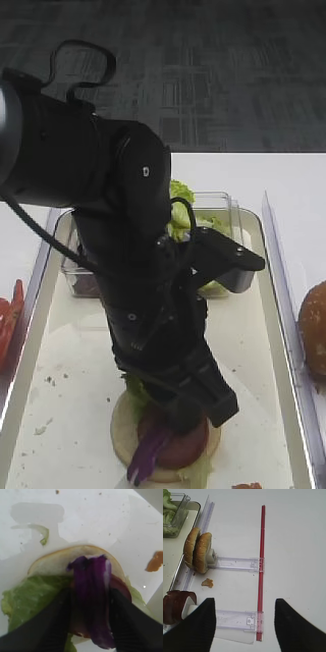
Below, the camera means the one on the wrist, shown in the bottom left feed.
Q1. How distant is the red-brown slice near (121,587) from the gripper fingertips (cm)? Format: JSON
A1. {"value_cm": 2.5}

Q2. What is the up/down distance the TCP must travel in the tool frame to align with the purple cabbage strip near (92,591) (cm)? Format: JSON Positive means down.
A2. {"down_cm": -1.4}

